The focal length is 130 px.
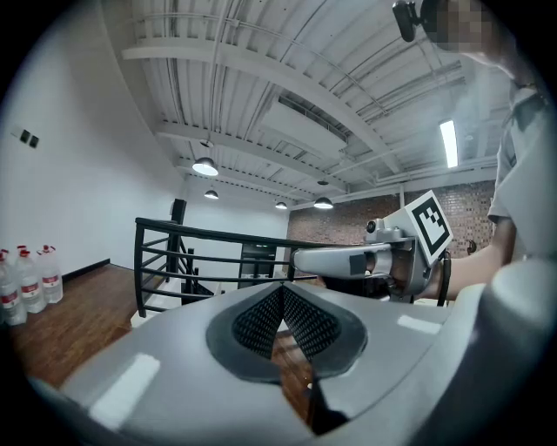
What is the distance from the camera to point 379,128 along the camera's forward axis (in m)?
1.75

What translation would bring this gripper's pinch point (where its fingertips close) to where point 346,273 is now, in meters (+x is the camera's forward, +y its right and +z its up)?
(0.010, 0.061, 0.000)

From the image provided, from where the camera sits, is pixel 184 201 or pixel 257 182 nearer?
pixel 184 201

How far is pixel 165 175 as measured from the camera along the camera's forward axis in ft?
10.14

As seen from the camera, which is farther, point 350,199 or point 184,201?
point 350,199

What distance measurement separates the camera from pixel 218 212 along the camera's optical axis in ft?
19.12

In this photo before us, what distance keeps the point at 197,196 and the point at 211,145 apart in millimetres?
4144

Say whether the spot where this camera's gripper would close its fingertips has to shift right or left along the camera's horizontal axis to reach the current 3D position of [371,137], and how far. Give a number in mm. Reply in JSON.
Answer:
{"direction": "right", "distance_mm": 1548}

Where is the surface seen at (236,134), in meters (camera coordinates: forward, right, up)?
(2.565, -0.967, 1.968)

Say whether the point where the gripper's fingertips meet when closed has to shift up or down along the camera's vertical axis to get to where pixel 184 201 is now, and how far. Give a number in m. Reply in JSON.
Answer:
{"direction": "up", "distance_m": 0.366}

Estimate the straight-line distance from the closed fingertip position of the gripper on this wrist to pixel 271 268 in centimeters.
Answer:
761.2

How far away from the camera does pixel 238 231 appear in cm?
623.8

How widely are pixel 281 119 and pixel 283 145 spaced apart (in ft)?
3.93

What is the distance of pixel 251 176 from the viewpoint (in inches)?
188.42

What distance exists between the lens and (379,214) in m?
3.30

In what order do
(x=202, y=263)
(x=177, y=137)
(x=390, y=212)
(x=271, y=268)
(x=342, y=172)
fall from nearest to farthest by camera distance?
(x=177, y=137)
(x=390, y=212)
(x=342, y=172)
(x=202, y=263)
(x=271, y=268)

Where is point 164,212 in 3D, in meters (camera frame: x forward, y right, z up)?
(3.543, -3.833, 0.320)

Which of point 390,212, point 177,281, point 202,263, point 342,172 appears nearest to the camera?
point 177,281

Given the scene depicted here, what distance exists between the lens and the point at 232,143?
102.49 inches

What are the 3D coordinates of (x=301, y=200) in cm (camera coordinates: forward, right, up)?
(703.4, 122.0, 114.3)

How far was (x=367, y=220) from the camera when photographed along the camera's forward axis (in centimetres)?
359.3

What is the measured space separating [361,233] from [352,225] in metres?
0.45

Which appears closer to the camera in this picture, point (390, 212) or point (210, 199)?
point (390, 212)

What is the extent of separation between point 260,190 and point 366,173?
4.95 m

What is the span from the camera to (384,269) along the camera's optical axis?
0.374 ft

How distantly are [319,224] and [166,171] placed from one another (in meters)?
5.88

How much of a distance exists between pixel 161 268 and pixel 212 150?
332.9 centimetres
